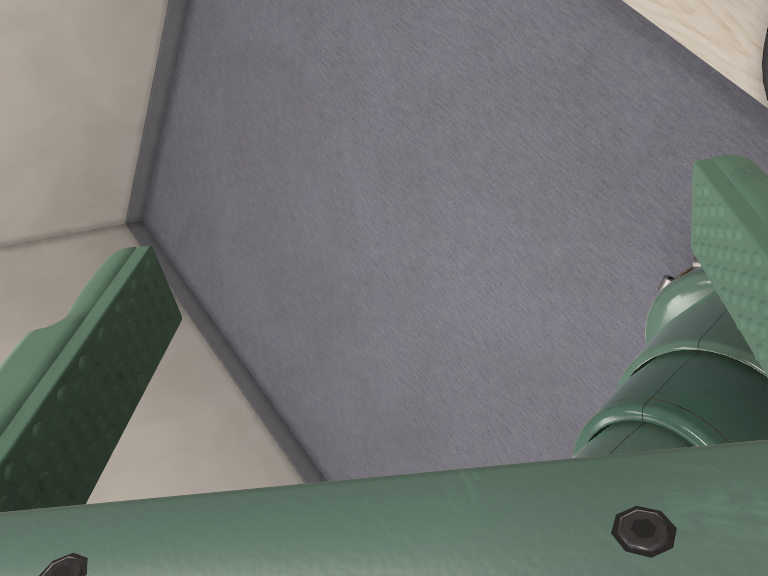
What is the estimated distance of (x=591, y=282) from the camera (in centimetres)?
173.6

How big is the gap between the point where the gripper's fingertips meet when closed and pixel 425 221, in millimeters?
1937

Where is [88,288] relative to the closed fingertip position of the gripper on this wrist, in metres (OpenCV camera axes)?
(-0.065, 0.009, -0.010)

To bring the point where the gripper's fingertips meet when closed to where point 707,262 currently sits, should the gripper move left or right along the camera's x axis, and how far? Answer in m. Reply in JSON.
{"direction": "right", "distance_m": 0.055}

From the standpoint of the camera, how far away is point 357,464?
259.6 cm

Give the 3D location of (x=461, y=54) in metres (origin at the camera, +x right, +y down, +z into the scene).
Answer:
(0.198, -0.597, 1.850)

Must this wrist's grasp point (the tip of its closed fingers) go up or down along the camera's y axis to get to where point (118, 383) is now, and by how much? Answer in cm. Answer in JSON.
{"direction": "down", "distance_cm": 2.7}

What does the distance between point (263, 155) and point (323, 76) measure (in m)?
0.441

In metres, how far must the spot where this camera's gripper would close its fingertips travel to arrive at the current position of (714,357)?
0.970

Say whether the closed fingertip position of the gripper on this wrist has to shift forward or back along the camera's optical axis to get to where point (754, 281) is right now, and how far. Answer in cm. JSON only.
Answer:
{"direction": "back", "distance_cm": 4.1}

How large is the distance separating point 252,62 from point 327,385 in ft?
3.807

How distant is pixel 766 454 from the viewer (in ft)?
0.199

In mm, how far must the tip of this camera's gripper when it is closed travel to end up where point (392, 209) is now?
2022

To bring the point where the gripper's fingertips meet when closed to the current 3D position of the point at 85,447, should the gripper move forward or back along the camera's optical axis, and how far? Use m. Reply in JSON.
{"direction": "back", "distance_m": 0.030}

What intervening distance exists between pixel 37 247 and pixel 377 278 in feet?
5.314

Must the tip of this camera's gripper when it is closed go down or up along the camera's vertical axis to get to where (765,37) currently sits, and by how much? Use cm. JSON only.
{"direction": "up", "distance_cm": 21.2}

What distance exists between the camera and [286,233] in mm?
2573

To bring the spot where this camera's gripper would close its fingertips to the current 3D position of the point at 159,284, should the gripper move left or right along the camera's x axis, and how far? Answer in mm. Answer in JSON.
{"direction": "left", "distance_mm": 55}

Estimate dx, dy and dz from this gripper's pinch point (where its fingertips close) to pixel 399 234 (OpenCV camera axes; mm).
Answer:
(40, -151, 2013)

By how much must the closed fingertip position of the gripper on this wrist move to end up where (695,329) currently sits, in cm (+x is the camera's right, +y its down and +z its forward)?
(45.2, 7.0, 91.1)
